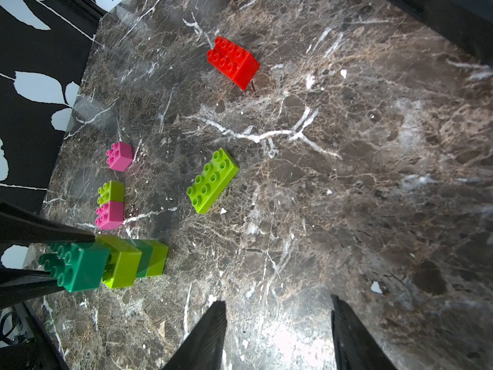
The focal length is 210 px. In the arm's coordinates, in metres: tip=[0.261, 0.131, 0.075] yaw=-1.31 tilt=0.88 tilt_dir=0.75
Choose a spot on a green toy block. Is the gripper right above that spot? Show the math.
Green toy block: pixel (222, 168)
Where the gripper would land: (323, 289)
Gap right in the image ≈ -0.094 m
Gap up in the image ≈ 0.099 m
Image right, in the arm's axes = (cos(yaw), sin(yaw)) = (cos(-1.31), sin(-1.31)) = (0.258, -0.966)
Image up, in the arm's axes = (-sin(yaw), cos(yaw)) = (0.966, 0.258)
Move = gap right × image right + gap up × image up = -0.094 × (0.258, -0.966) + 0.099 × (0.966, 0.258) = (0.071, 0.116) m
Target = tip + move = (0.261, 0.131) + (0.071, 0.116) = (0.332, 0.247) m
Length of the move = √(0.071² + 0.116²) = 0.136 m
Lined up (within 0.02 m)? 0.136 ≥ 0.02, so no
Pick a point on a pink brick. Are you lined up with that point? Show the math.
Pink brick: pixel (120, 153)
Where the gripper would land: (323, 289)
Gap right in the image ≈ -0.309 m
Gap up in the image ≈ 0.163 m
Image right, in the arm's axes = (cos(yaw), sin(yaw)) = (cos(-1.31), sin(-1.31)) = (0.258, -0.966)
Image up, in the arm's axes = (-sin(yaw), cos(yaw)) = (0.966, 0.258)
Move = gap right × image right + gap up × image up = -0.309 × (0.258, -0.966) + 0.163 × (0.966, 0.258) = (0.078, 0.341) m
Target = tip + move = (0.261, 0.131) + (0.078, 0.341) = (0.339, 0.472) m
Length of the move = √(0.078² + 0.341²) = 0.350 m
Lined up (within 0.02 m)? 0.350 ≥ 0.02, so no
